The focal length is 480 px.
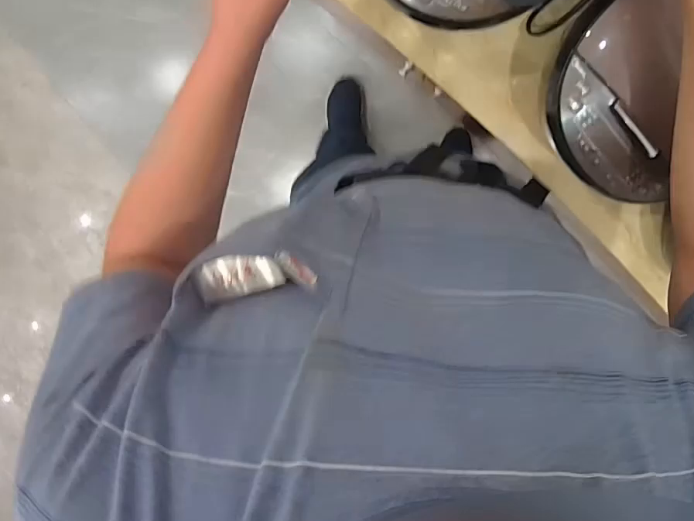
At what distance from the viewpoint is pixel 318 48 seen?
1.31 meters

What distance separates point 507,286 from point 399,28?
424 millimetres

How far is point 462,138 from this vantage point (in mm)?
1316

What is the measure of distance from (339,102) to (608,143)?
1010 millimetres

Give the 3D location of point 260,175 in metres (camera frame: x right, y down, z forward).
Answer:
(-0.259, -0.247, 1.387)

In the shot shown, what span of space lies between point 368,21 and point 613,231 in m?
0.44

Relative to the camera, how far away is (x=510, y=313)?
0.25 meters

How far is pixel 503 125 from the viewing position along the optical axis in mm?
575

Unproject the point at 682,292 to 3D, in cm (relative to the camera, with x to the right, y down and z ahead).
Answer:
(27.0, 3.7, 31.8)

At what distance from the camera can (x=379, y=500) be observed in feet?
0.56

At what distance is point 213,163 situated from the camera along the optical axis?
389mm

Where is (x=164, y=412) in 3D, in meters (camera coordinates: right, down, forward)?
(-0.086, 0.073, 0.205)

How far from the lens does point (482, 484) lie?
0.17m

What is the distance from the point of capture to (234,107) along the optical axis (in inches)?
14.96

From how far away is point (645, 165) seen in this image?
401 millimetres
